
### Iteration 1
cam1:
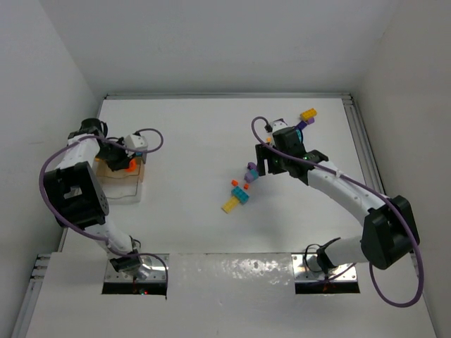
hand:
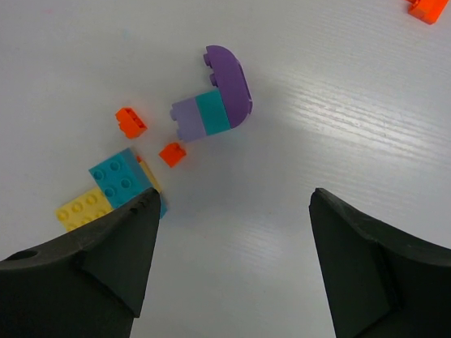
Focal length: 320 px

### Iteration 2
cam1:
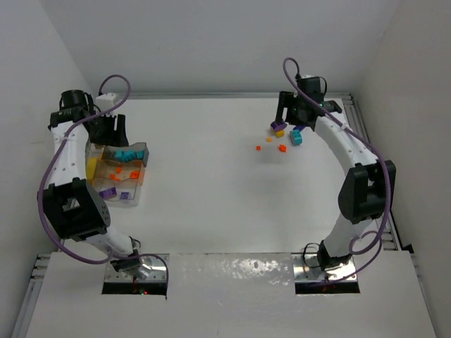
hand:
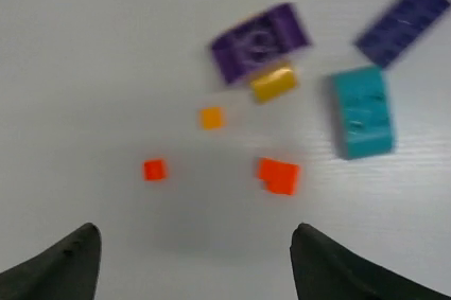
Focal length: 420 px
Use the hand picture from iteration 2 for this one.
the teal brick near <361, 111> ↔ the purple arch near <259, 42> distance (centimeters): 8
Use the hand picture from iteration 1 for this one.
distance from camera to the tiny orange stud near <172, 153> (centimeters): 26
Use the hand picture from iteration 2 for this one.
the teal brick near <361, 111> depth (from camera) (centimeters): 28
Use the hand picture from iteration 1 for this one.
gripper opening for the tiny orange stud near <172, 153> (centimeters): 2
